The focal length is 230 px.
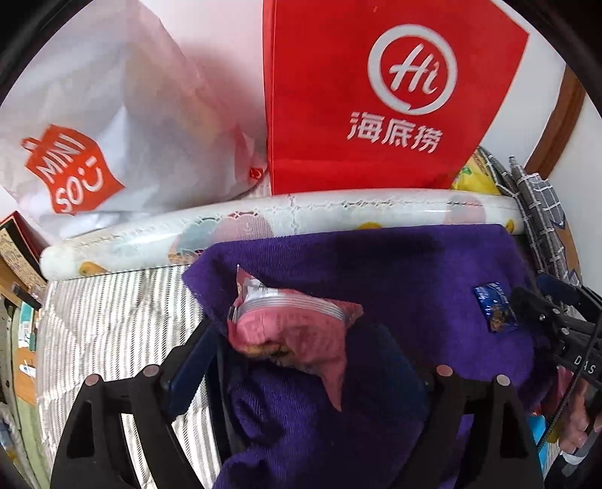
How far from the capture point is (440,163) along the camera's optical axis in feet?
0.649

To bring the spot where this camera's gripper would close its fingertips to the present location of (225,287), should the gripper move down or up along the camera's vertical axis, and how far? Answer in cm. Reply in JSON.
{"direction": "up", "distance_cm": 1.8}

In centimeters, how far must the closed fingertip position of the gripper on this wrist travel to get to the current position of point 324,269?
5.8

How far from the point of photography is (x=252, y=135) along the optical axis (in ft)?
0.845

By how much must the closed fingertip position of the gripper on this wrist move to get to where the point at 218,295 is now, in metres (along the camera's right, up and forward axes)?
(-0.048, 0.014, 0.005)

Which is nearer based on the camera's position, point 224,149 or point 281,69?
point 281,69

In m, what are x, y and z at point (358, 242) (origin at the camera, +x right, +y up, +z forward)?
(0.047, 0.015, 0.176)

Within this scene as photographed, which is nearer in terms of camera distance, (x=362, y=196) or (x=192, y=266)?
(x=192, y=266)

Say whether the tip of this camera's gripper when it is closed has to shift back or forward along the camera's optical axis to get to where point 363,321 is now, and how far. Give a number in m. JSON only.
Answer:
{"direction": "forward", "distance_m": 0.037}

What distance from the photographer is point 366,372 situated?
0.476 feet

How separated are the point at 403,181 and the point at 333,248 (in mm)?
122

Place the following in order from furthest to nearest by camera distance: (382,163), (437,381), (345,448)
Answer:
1. (382,163)
2. (345,448)
3. (437,381)

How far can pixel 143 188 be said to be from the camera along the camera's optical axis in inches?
5.47

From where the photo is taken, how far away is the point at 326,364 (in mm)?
111

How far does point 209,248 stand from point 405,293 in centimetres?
16.0

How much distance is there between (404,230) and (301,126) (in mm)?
122

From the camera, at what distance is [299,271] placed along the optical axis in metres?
0.172

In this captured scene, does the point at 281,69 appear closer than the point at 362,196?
Yes

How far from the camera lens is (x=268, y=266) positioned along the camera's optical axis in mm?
163

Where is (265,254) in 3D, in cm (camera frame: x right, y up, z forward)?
(-2.3, 0.5, 15.9)

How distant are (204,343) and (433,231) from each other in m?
0.202

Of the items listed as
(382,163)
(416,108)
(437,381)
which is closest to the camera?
(437,381)

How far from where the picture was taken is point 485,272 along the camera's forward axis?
0.197 meters

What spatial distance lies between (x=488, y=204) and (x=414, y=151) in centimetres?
13.2

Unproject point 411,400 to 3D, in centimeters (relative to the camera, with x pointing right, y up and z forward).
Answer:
(4.3, -5.2, 6.8)

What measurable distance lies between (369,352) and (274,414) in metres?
0.080

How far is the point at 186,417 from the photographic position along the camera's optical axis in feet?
0.404
